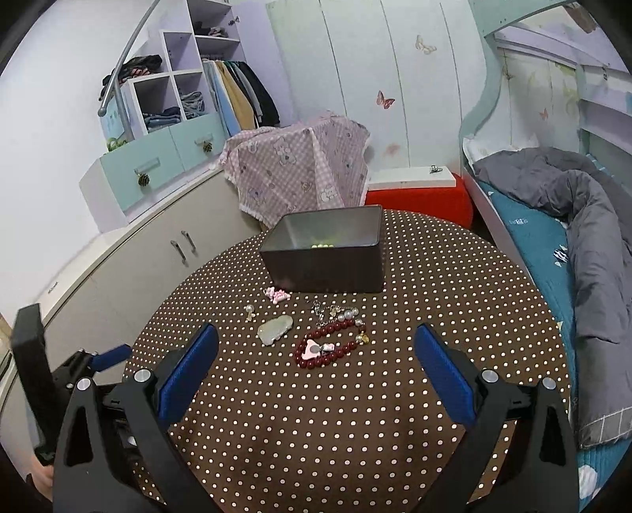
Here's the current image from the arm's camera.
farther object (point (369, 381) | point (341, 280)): point (341, 280)
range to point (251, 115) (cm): 120.7
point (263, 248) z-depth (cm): 29.0
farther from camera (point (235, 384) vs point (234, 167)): point (234, 167)
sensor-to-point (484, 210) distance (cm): 101.7
